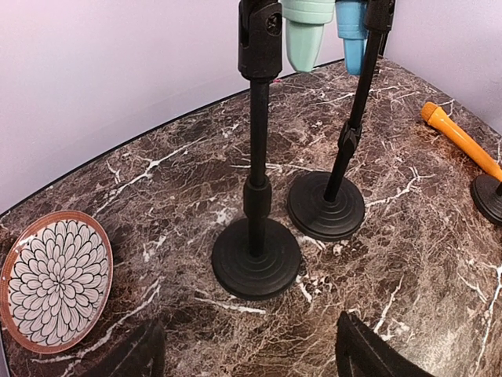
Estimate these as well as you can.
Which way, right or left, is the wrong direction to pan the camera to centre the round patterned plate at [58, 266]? right
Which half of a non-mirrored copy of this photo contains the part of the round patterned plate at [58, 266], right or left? left
